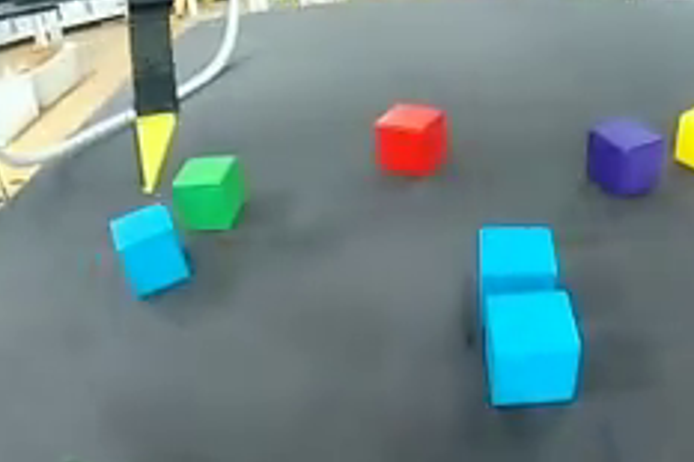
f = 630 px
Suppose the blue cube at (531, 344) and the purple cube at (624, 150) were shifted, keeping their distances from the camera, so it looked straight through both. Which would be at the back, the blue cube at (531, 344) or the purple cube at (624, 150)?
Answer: the purple cube
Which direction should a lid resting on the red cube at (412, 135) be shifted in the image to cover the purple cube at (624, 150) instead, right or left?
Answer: right
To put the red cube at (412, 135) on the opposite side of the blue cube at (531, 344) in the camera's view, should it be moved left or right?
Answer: right
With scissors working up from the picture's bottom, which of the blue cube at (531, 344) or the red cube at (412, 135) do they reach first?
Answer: the blue cube
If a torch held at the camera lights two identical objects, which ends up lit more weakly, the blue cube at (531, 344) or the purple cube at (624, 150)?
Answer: the purple cube
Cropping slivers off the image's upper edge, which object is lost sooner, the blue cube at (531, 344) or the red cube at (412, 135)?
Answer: the red cube
